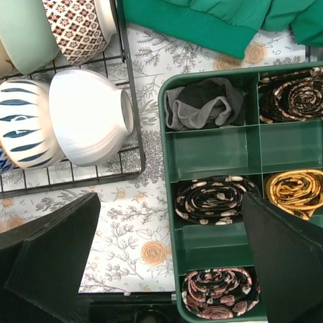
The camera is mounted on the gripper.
> How far is it from the fingertips to the dish rack at pixel x=59, y=184?
27.9 centimetres
> Give me the depth of the green compartmented tray at pixel x=166, y=169.
31.0 centimetres
